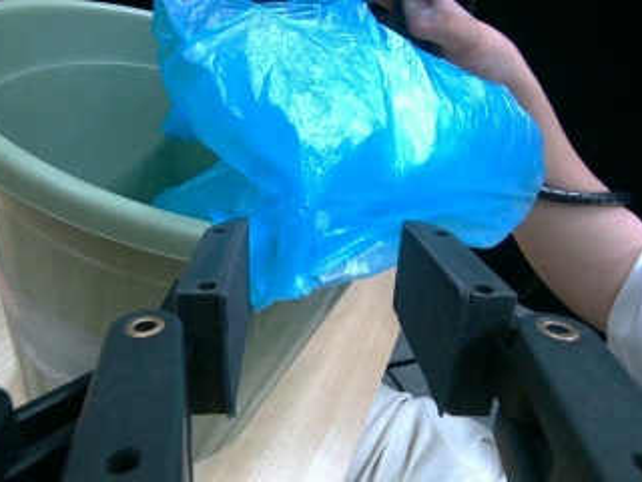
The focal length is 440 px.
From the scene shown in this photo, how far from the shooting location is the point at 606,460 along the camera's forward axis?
4.9 cm

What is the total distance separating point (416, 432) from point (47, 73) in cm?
38.2

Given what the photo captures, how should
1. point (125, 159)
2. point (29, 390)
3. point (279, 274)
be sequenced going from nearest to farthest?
point (279, 274)
point (29, 390)
point (125, 159)

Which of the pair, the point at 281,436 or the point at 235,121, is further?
the point at 281,436

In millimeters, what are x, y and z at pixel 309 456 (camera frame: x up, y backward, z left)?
(-145, -292, 8)

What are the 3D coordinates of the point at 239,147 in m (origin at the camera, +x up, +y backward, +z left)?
(0.026, -0.122, 0.023)

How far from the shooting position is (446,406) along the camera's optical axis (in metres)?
0.083

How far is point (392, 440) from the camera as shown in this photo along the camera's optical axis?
37.2 cm

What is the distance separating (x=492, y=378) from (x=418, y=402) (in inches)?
14.89

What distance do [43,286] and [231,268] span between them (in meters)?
0.109

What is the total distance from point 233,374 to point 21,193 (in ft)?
0.263

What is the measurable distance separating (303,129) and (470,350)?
73 millimetres

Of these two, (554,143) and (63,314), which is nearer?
(63,314)

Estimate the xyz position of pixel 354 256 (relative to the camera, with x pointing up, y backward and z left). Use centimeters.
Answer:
(-0.5, -14.5, -1.1)

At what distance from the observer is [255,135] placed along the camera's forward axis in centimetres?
11.9

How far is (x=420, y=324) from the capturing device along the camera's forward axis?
9.5cm

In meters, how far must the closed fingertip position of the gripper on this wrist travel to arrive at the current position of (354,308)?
0.321

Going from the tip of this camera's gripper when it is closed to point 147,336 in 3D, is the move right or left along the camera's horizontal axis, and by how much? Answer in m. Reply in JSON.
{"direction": "left", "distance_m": 0.027}

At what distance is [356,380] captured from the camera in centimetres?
36.0

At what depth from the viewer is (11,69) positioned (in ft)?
0.633

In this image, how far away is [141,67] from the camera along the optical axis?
266mm

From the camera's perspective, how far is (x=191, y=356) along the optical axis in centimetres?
7.2

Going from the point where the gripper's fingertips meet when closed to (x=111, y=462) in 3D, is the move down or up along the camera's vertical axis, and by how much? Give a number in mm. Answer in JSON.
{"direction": "down", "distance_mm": 17}

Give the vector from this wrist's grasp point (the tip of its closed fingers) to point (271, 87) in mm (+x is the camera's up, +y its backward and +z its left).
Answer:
(57, -24, 16)

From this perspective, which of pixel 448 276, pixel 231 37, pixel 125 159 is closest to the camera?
pixel 448 276

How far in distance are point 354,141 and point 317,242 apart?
0.035 metres

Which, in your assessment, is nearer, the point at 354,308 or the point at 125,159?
the point at 125,159
